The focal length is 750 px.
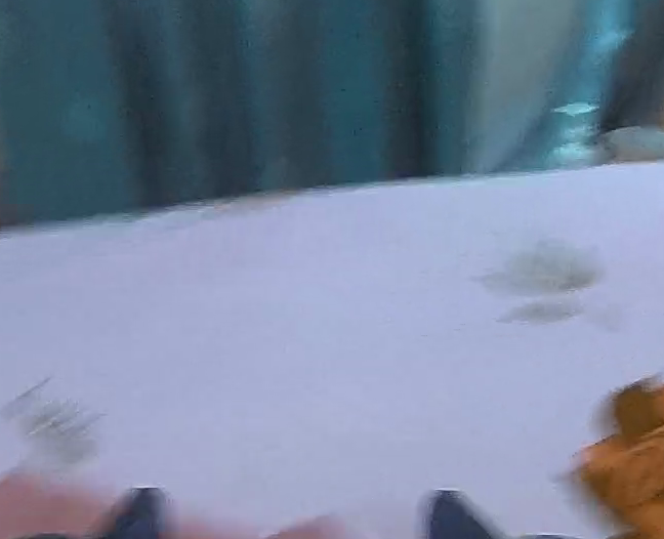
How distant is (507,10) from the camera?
120.5 cm

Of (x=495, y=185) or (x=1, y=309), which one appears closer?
(x=1, y=309)

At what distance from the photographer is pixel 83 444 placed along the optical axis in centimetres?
29.0

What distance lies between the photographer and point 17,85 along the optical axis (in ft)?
4.029

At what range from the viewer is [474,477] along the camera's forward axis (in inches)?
10.21

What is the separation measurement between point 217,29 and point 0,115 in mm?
423

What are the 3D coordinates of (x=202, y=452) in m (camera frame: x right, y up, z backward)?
(-0.049, -0.069, -0.280)

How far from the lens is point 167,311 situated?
369 millimetres

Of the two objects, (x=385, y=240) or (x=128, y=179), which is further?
(x=128, y=179)

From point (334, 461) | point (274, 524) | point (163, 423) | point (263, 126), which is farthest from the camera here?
point (263, 126)

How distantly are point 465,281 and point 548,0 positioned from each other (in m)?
1.019

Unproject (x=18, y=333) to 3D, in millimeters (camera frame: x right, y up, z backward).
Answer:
(-159, -31, -367)

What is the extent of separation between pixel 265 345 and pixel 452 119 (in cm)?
93.1

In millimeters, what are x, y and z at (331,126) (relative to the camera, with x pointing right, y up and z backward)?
(0, 238, -1263)

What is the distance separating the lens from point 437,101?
1.191m

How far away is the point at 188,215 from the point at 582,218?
0.230 meters

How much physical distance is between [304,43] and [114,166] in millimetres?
390

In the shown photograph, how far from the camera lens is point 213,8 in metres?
1.177

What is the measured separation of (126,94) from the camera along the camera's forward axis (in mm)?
1234

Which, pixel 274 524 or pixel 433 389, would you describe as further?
pixel 433 389

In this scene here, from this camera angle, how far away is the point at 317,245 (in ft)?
1.324

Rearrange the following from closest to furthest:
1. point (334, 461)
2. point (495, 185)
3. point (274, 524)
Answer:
point (274, 524), point (334, 461), point (495, 185)

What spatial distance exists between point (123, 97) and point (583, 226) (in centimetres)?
101.1
